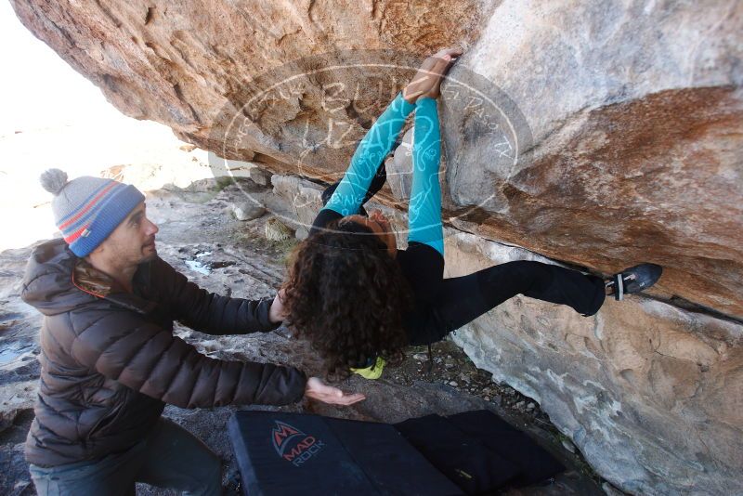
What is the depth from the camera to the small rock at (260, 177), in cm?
687.9
